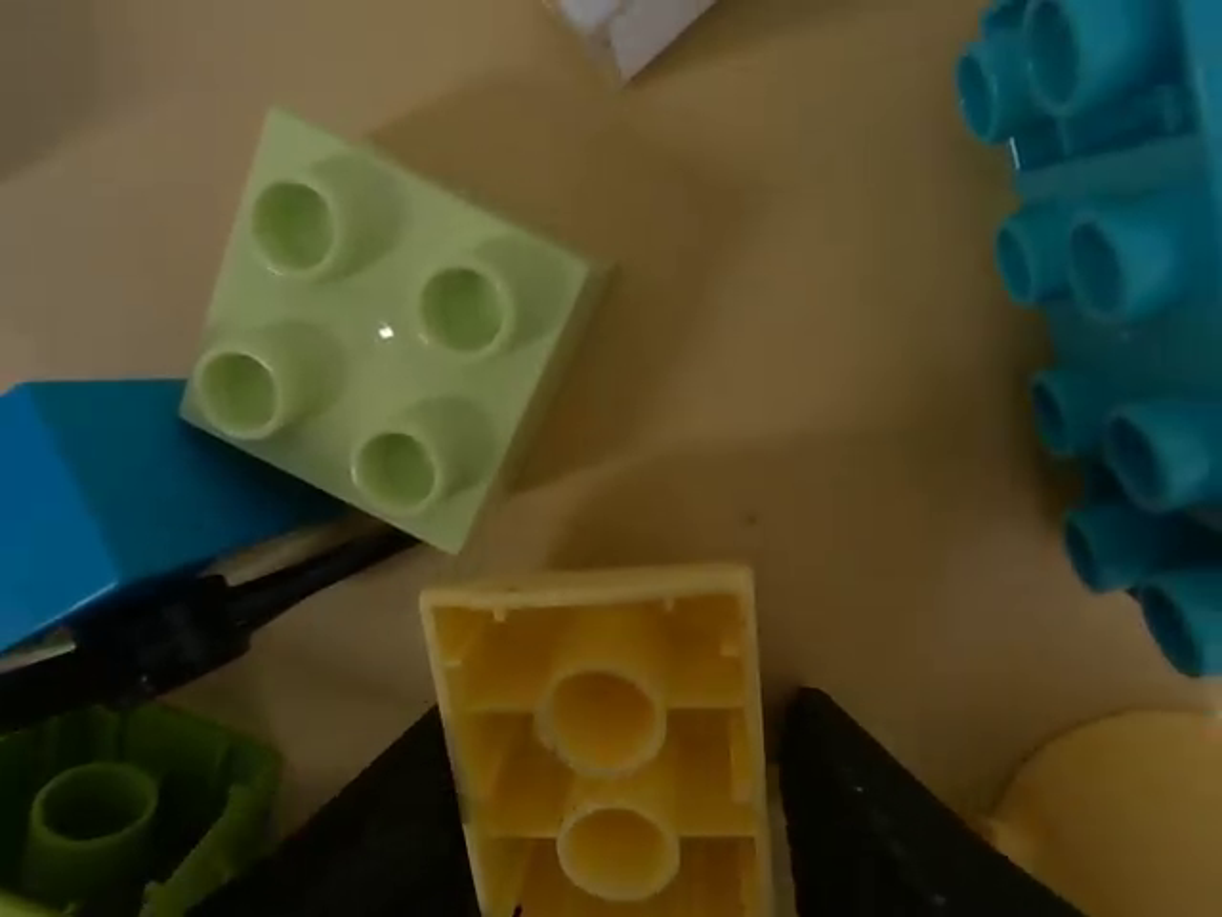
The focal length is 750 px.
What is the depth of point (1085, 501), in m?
0.083
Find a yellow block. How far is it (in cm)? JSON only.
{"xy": [610, 736], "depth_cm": 7.8}
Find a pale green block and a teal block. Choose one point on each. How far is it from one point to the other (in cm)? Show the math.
Pale green block: at (390, 325), depth ~ 6.8 cm
Teal block: at (1137, 318), depth ~ 5.6 cm
Difference in the image plane ~ 6.0 cm
Depth difference = 6.8 - 5.6 = 1.2 cm
Total distance = sqrt(difference in the image plane**2 + depth difference**2) = sqrt(6.0**2 + 1.2**2) = 6.1 cm
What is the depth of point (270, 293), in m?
0.068
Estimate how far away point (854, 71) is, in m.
0.077
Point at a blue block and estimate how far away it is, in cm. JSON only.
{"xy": [144, 490], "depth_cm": 7.0}
